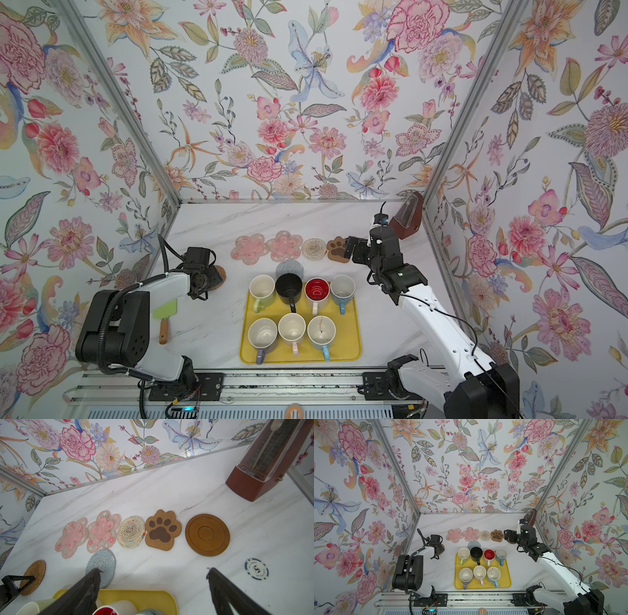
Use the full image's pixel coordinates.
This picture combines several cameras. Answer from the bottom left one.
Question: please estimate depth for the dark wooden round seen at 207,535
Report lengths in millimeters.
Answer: 295 millimeters

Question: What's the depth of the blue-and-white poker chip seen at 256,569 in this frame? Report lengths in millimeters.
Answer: 239 millimeters

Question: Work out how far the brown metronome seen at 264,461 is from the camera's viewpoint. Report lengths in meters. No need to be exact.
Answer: 0.24 meters

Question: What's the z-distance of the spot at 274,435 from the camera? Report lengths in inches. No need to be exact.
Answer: 8 inches

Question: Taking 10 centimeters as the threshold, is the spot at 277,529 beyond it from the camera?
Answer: yes

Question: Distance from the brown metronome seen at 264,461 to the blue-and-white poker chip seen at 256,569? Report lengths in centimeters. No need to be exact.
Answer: 22 centimeters

